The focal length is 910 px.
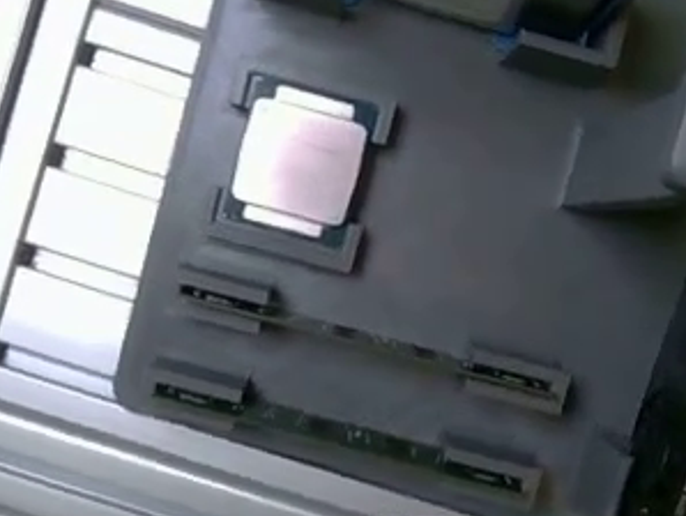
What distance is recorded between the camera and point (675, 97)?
21.5 centimetres

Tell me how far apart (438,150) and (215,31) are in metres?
0.094

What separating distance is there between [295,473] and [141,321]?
0.084 meters

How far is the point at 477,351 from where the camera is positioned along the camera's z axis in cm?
32.3

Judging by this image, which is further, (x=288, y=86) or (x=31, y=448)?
(x=31, y=448)

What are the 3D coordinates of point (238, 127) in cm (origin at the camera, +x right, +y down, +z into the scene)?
(-3.9, -4.8, 34.0)

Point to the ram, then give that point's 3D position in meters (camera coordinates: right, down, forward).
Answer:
(344,429), at (0.000, 0.064, 0.335)

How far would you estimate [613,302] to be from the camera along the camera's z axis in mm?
341

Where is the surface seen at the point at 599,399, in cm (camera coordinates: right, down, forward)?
(9.7, 5.4, 34.1)

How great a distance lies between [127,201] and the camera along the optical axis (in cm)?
34.8

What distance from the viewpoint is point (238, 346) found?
34.2 centimetres

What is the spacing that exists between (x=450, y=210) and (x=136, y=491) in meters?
0.165

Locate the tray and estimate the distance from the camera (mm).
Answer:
(523, 272), 341 mm

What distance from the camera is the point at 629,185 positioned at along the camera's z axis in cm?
25.5

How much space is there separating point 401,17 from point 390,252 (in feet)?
0.285

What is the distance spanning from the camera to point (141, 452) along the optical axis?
354 millimetres

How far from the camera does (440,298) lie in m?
0.341
